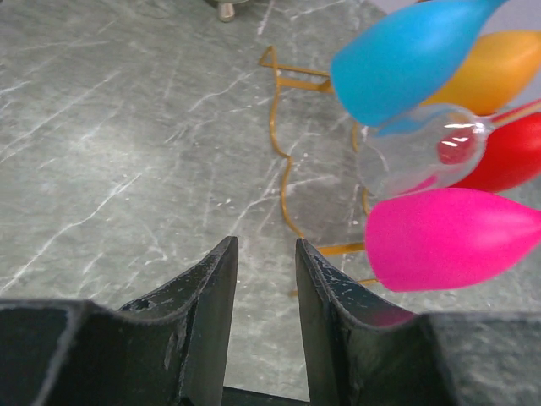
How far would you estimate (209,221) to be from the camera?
407mm

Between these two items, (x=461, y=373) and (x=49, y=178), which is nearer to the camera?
(x=461, y=373)

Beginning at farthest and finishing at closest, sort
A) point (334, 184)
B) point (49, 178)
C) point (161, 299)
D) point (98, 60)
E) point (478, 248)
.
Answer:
point (334, 184) > point (98, 60) > point (49, 178) > point (478, 248) > point (161, 299)

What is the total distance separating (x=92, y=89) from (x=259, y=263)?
0.287 meters

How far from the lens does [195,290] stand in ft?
0.295

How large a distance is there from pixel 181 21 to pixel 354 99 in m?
0.304

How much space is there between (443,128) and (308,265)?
0.599 ft

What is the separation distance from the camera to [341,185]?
1.670 feet

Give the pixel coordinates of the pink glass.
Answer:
(448, 239)

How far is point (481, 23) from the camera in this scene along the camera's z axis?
0.744 feet

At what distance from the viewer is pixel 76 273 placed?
33.5 centimetres

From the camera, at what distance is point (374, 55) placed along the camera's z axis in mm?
255

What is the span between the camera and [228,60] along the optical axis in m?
0.468

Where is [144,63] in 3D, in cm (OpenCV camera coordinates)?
(-15.7, -17.8, 41.3)

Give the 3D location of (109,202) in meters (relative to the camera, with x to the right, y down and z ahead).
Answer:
(-0.177, -0.003, 0.362)

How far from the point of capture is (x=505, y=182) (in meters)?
0.317

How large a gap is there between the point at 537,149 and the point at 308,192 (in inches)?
10.48

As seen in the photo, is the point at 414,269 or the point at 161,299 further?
the point at 414,269
